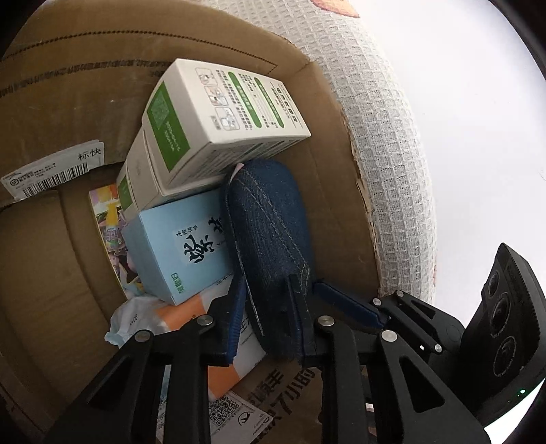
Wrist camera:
The crumpled tissue located at (133, 317) closer than 0.2 meters to the lens?
yes

Estimate how far the point at (164, 246) lies from the dark blue denim pouch located at (269, 218) in the physical scene. Report lengths in m.
The distance separating the dark blue denim pouch located at (269, 218) and the point at (164, 246) is roughly 0.074 meters.

Which one's further back, the colourful booklet located at (108, 222) or the orange-and-white packet located at (221, 371)?
As for the colourful booklet located at (108, 222) and the orange-and-white packet located at (221, 371), the farther away is the colourful booklet.

Please tell me the depth of the point at (363, 266) as seen from the camera. Report lengths in m.
By my estimate, the point at (363, 266) is 0.164 meters from the camera.

